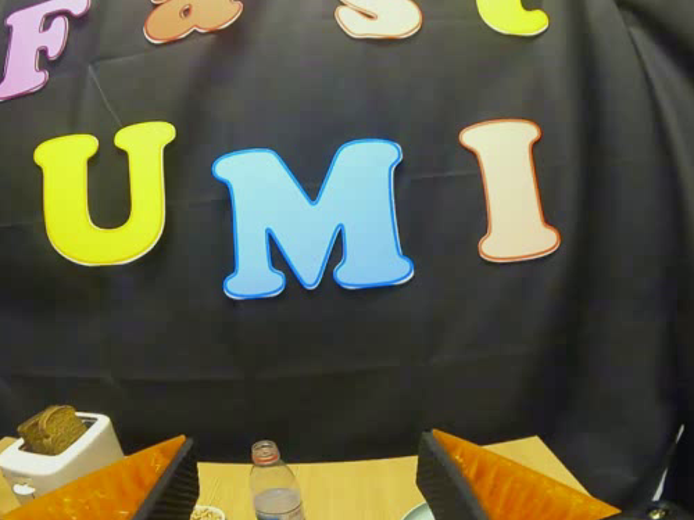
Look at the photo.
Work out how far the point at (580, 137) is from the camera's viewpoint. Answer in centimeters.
I'd say 81.0 cm.
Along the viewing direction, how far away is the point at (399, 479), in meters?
The point at (399, 479) sits about 0.641 m away.
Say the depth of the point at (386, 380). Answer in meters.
Depth: 0.800 m.
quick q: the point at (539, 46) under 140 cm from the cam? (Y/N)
Y
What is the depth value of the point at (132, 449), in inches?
Close to 30.6 in.
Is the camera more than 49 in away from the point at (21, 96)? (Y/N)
N
